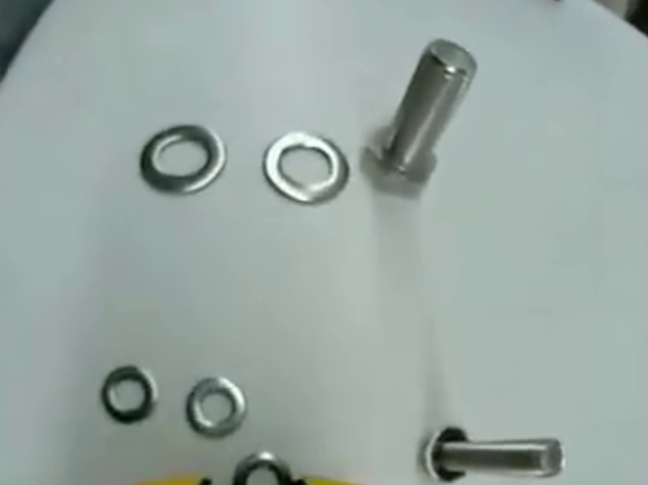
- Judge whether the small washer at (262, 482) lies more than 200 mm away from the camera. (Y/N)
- N
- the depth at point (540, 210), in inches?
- 7.3 in
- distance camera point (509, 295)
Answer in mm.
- 158 mm
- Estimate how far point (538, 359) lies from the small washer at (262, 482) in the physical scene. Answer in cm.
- 11.9 cm
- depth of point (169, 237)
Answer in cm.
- 14.1 cm
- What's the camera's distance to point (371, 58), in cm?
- 21.2 cm
